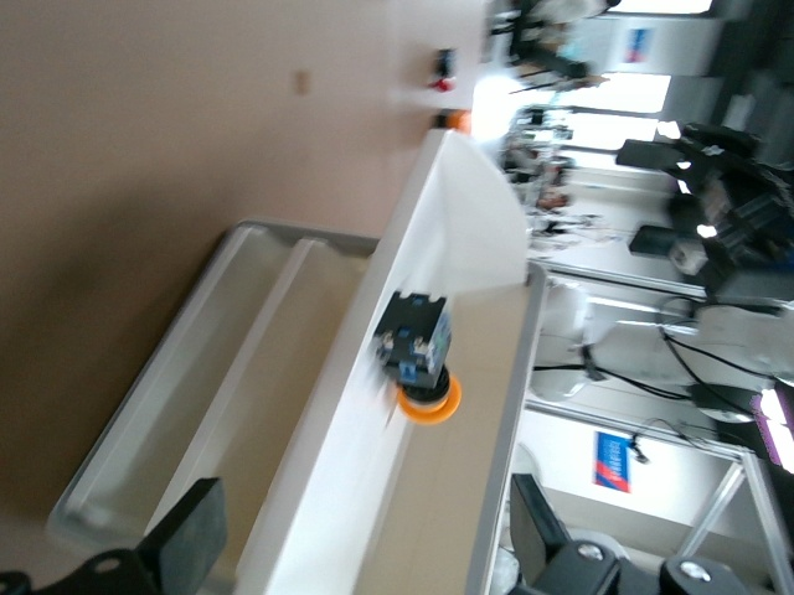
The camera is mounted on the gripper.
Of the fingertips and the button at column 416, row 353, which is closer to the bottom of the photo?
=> The fingertips are closer to the bottom edge than the button at column 416, row 353.
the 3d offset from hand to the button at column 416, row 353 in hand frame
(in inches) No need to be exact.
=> The move is 1 inch to the right, 1 inch up and 4 inches forward.
